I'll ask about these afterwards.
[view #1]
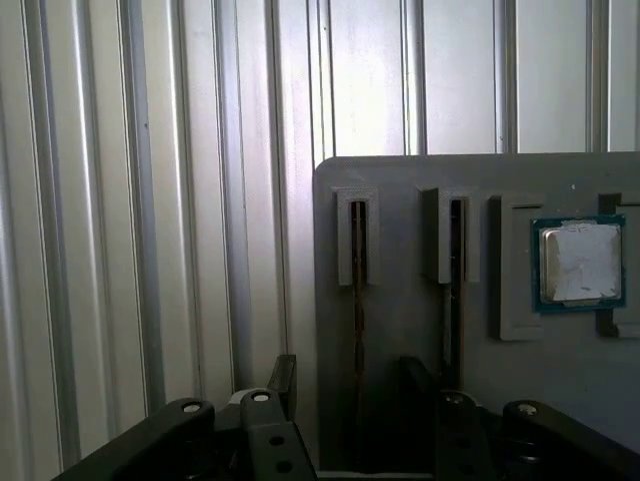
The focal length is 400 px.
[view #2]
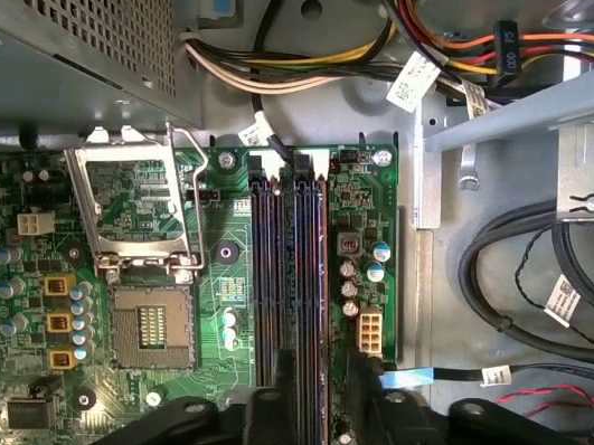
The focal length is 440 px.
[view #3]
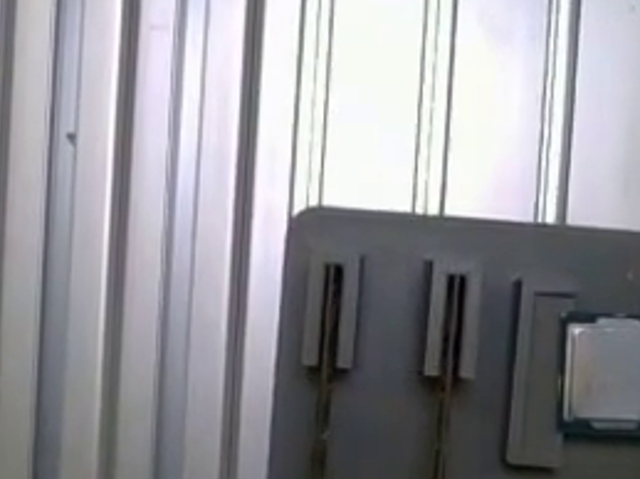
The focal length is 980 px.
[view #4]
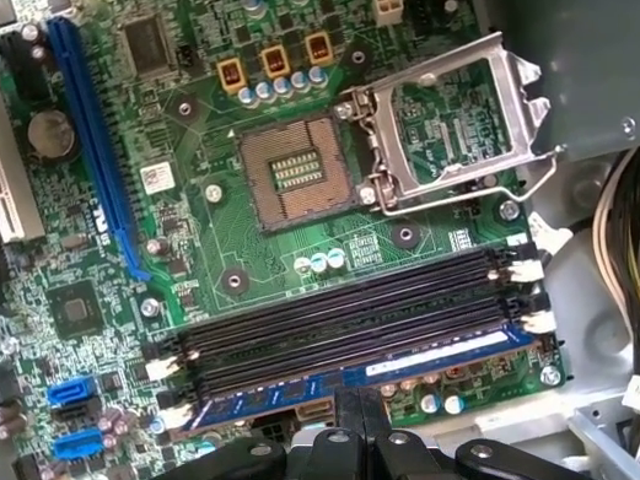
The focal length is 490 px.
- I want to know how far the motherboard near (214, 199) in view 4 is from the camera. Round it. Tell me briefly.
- Approximately 8 inches.
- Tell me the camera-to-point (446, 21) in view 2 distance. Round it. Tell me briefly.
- Looks like 7 inches.
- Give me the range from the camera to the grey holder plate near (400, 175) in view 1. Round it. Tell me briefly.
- Roughly 6 inches from the viewpoint.
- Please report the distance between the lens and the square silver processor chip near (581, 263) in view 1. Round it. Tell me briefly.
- Close to 6 inches.
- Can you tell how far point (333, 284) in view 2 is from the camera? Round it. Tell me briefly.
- 8 inches.
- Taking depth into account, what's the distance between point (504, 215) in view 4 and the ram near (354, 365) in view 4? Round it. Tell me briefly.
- My estimate is 3 inches.
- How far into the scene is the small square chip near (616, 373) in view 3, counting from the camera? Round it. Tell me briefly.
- The camera is 11 inches from the small square chip near (616, 373) in view 3.
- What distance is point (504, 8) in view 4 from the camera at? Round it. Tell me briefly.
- Looks like 7 inches.
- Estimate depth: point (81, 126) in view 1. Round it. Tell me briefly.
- Around 6 inches.
